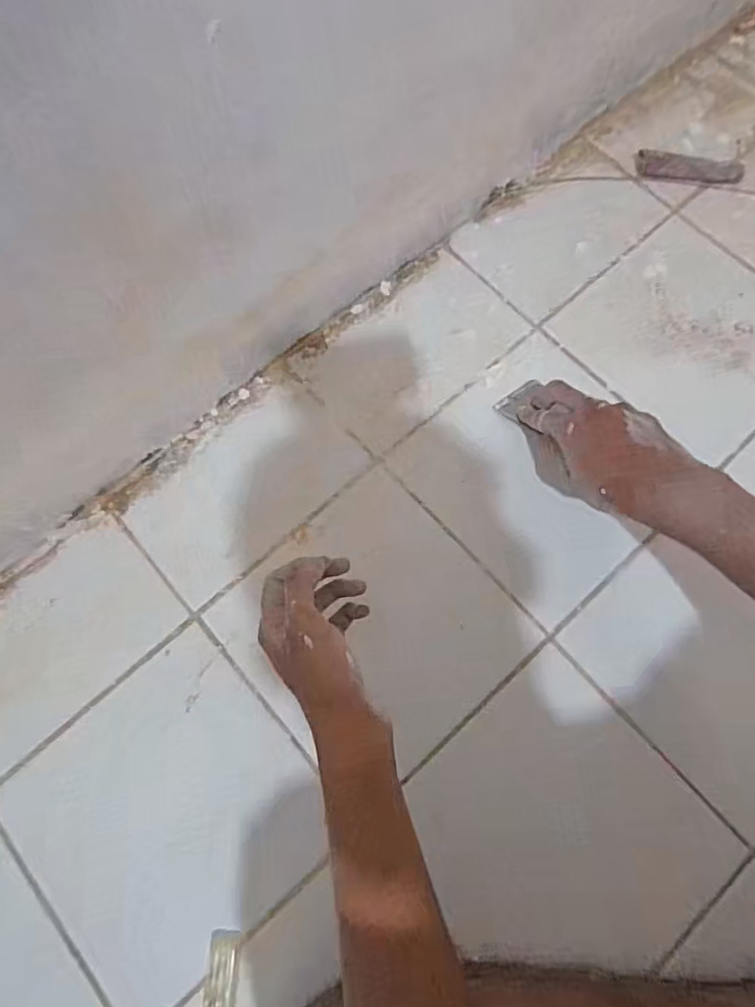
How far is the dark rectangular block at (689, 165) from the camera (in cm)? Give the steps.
Opposite edges: (634, 163), (743, 176)
Real span ≈ 10.9 cm
Span in pixels = √((743 − 634)² + (176 − 163)²) = 110 px
Focal length ≈ 590 px
Depth = focal length × real span ÷ span in pixels = 590 × 10.9 ÷ 110 = 58.5 cm
